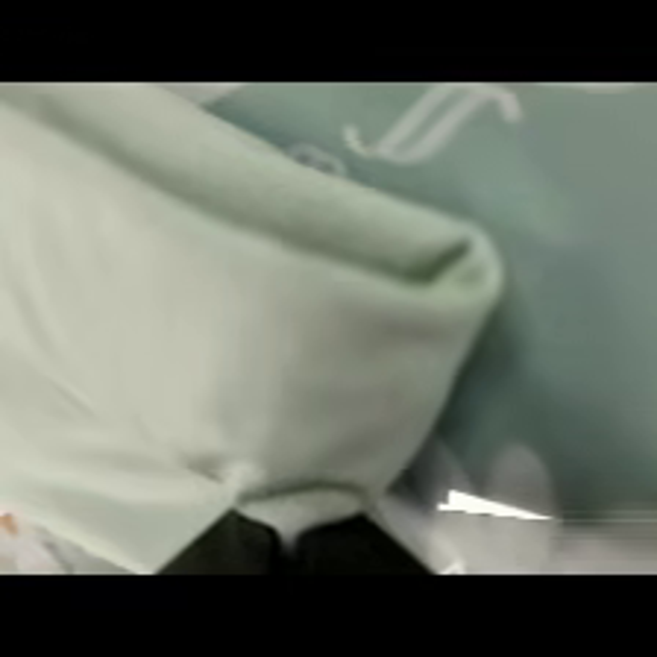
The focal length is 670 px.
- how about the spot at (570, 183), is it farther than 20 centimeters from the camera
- No
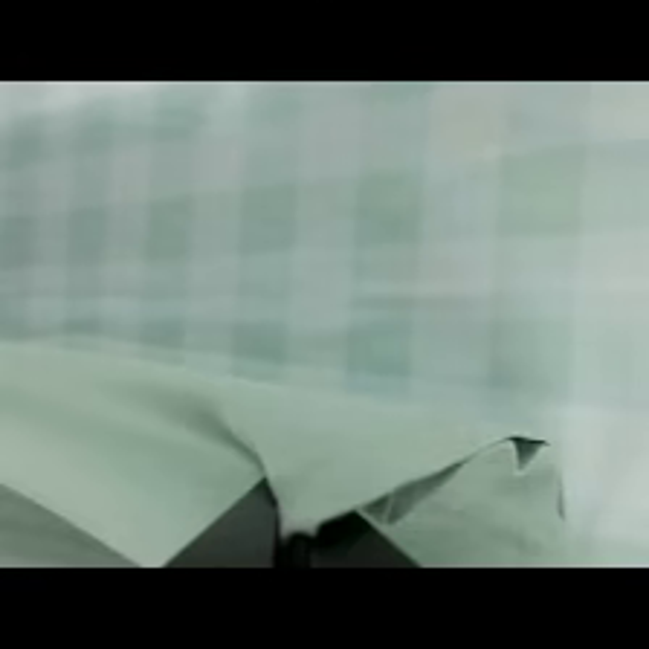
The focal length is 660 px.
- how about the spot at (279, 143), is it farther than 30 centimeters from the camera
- Yes
